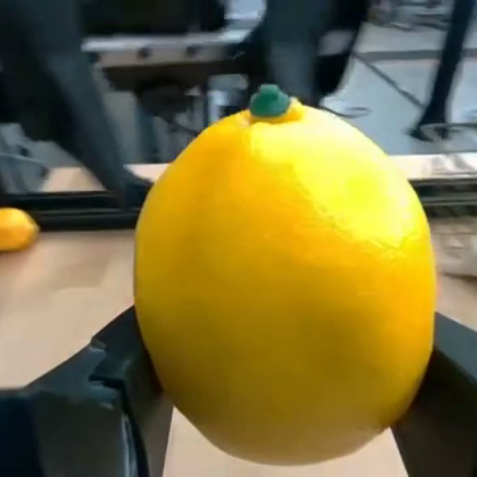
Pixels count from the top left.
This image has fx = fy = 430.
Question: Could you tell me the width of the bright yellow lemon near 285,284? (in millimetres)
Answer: My estimate is 56mm.

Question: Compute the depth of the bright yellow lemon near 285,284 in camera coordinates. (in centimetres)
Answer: Roughly 6.6cm.

